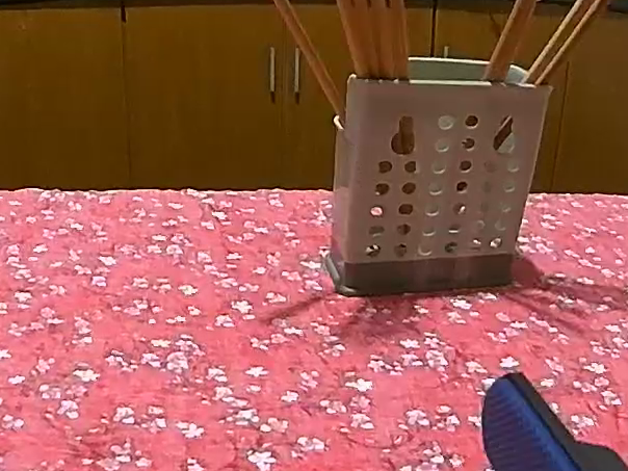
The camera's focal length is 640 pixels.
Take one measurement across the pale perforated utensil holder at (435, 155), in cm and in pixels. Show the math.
Actual size: about 15.7 cm
Edge pixels: (427, 291), (448, 59)
Size in pixels = sqrt((448 - 427)^2 + (291 - 59)^2) = 233 px
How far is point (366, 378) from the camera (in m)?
0.328
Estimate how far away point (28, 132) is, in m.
1.537
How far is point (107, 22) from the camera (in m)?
1.440
